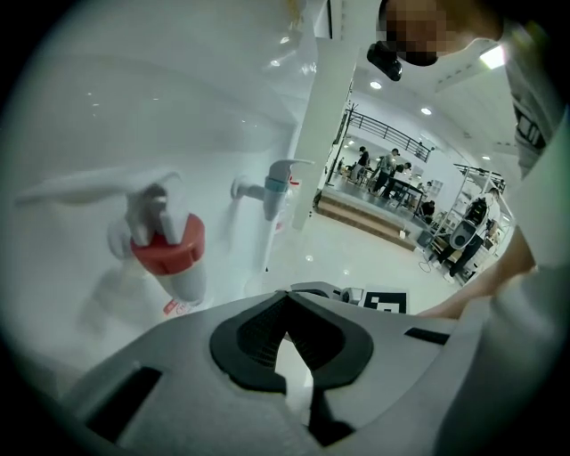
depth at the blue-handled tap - 0.122 m.
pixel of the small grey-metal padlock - No small grey-metal padlock visible.
